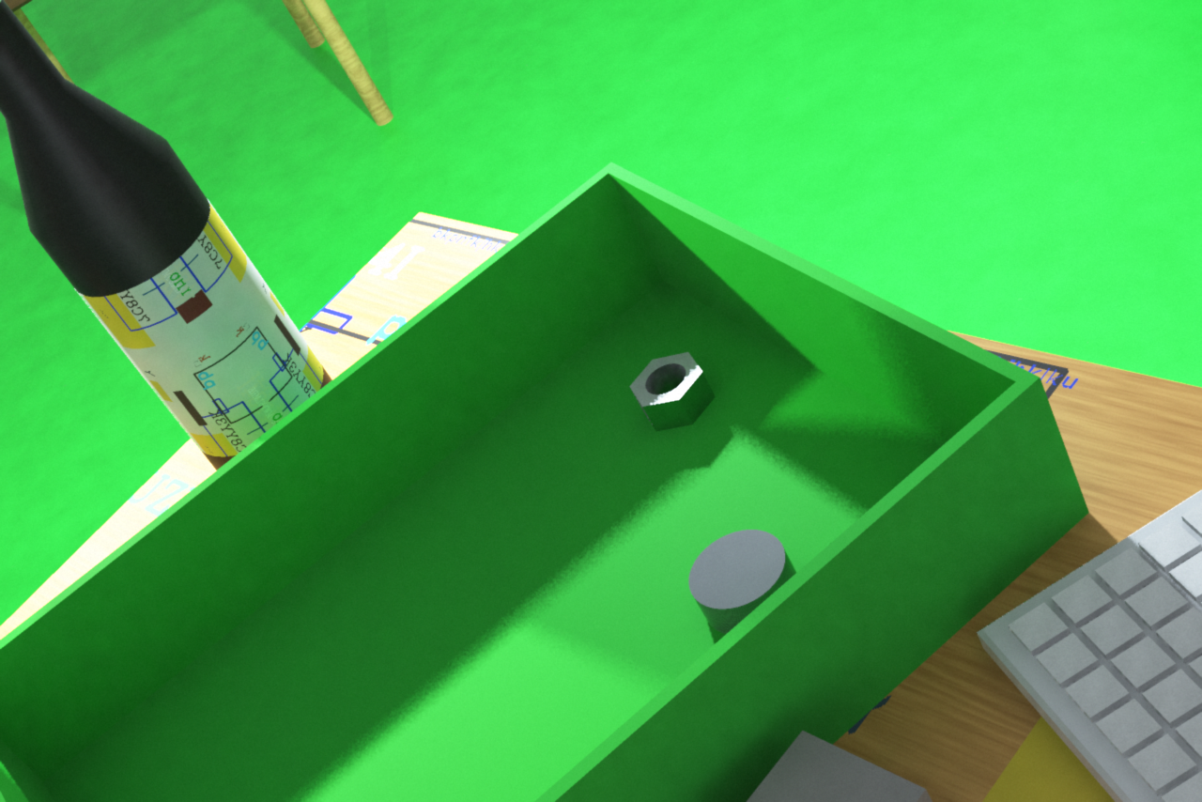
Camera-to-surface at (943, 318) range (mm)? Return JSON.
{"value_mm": 1896}
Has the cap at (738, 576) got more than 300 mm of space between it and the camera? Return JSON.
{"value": true}
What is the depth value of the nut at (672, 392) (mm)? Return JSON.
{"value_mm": 843}
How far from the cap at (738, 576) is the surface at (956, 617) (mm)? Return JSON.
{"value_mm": 91}
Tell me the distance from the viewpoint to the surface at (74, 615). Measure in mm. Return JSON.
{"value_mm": 832}
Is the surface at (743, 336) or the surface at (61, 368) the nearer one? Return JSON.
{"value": "surface at (743, 336)"}
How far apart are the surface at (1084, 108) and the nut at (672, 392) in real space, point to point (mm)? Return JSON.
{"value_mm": 1353}
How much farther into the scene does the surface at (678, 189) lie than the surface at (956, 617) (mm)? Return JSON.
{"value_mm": 1581}
